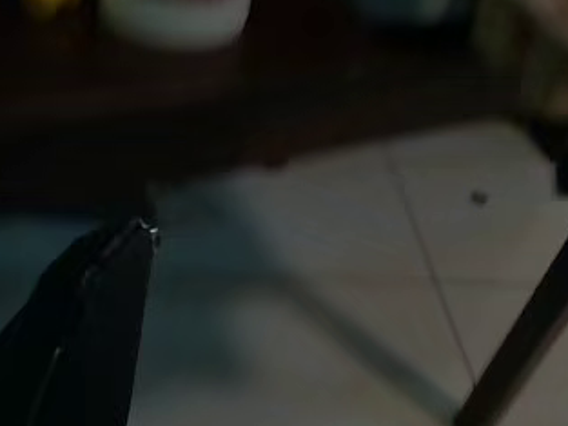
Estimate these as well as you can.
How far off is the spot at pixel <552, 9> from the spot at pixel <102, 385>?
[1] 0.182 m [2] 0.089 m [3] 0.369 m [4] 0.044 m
3
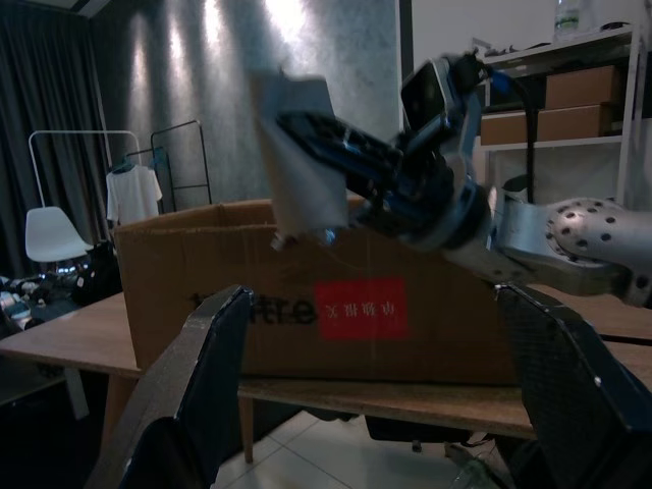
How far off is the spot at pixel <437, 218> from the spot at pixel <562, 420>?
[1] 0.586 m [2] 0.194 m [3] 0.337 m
2
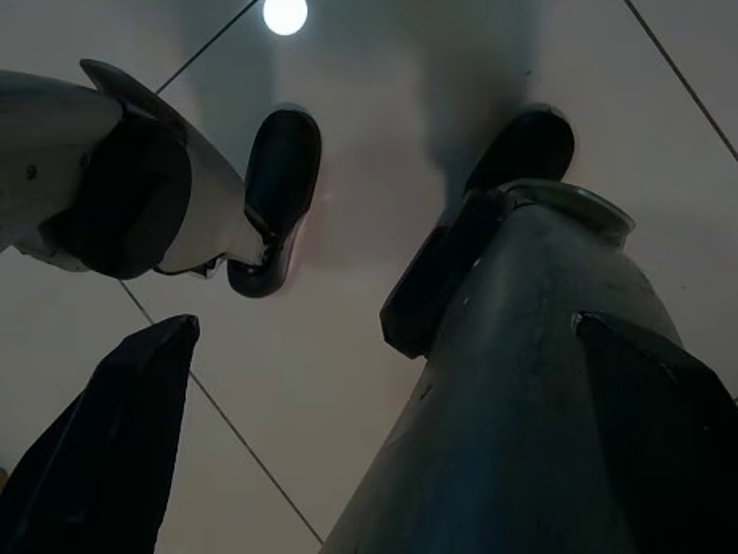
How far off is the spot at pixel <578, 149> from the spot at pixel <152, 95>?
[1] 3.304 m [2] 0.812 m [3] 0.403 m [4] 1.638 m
3
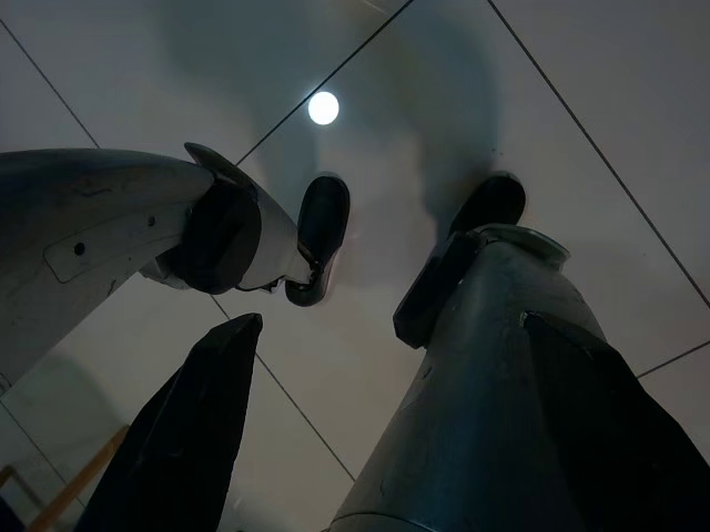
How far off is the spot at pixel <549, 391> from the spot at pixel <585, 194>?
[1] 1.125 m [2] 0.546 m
2
